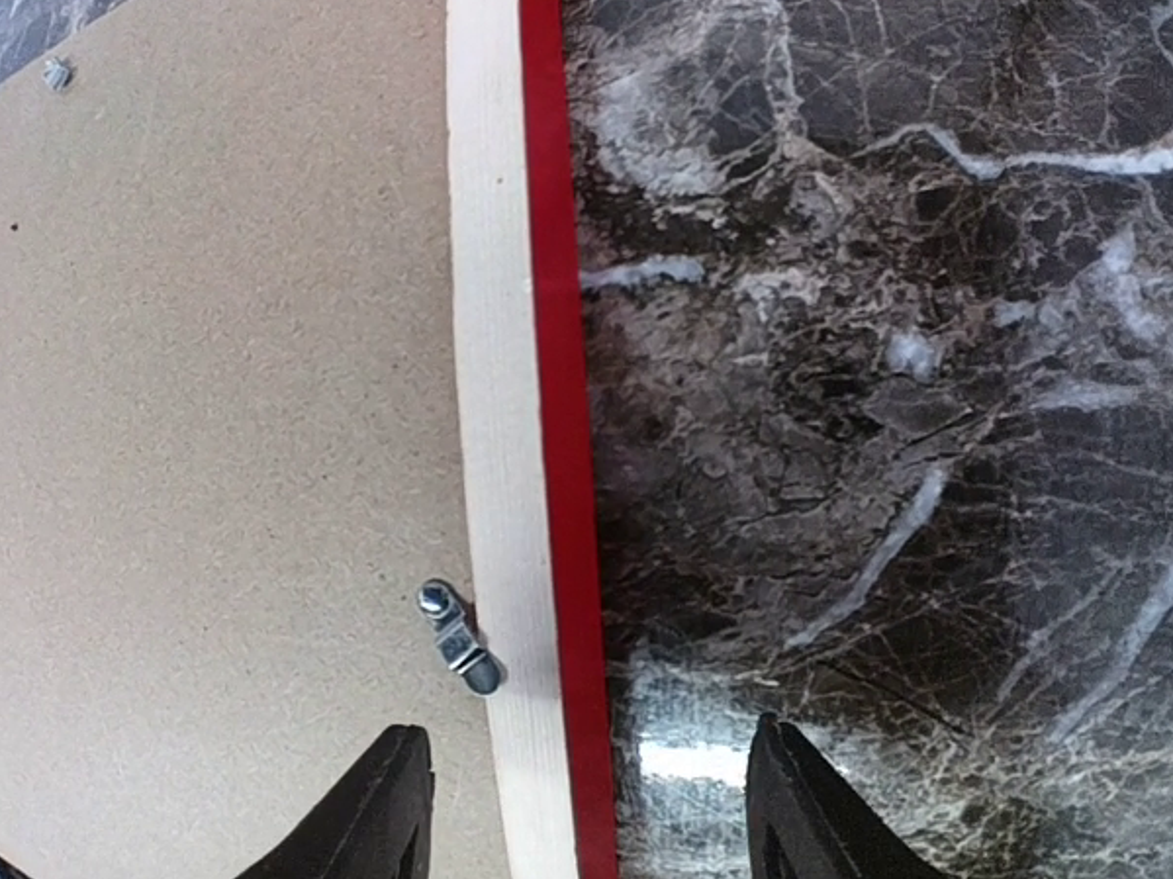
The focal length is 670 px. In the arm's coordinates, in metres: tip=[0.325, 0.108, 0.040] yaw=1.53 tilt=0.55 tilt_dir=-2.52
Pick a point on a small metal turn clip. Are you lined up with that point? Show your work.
Small metal turn clip: at (463, 652)
Going straight down, the gripper lands at: (648, 682)
Gap right in the picture ≈ -0.031 m
Gap up in the picture ≈ 0.008 m
Picture right, in the arm's axes = (cos(yaw), sin(yaw)) = (cos(1.53), sin(1.53)) = (0.041, 0.999)
Picture up, in the arm's axes = (-sin(yaw), cos(yaw)) = (-0.999, 0.041)
Move = gap right * picture right + gap up * picture up = -0.031 * (0.041, 0.999) + 0.008 * (-0.999, 0.041) = (-0.009, -0.031) m
Goal = tip + move = (0.325, 0.108) + (-0.009, -0.031) = (0.316, 0.077) m
Length of the move = sqrt((-0.009)^2 + (-0.031)^2) = 0.032 m
Lined up (within 0.02 m)? 0.032 >= 0.02, so no
